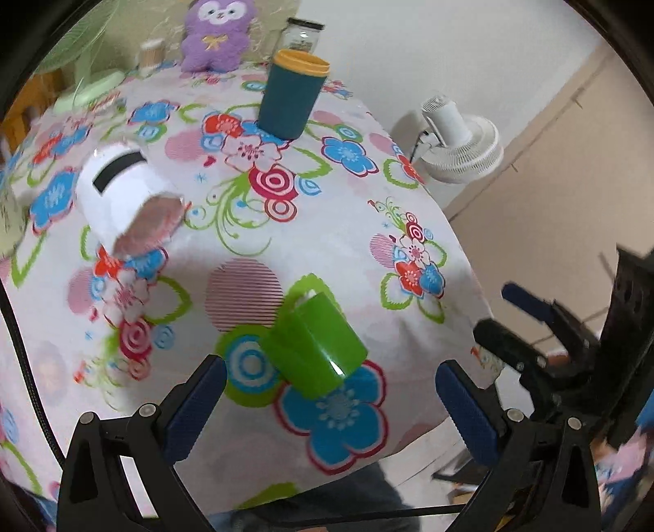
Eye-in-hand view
### Please report the distance between the lens and the flowery tablecloth at (327, 228).
22.9 centimeters

### the surface at (189, 98) vs the surface at (525, 220), which is further away
the surface at (525, 220)

### Say the depth of the surface at (464, 135).
55.7 centimeters

### I'd like the distance from the camera to the surface at (426, 93).
59.8 centimeters

### Which is the far one, the surface at (422, 266) or the surface at (133, 194)?
the surface at (422, 266)

### How far does the surface at (278, 227) lie from the point of view of this shot?
21.0 centimeters

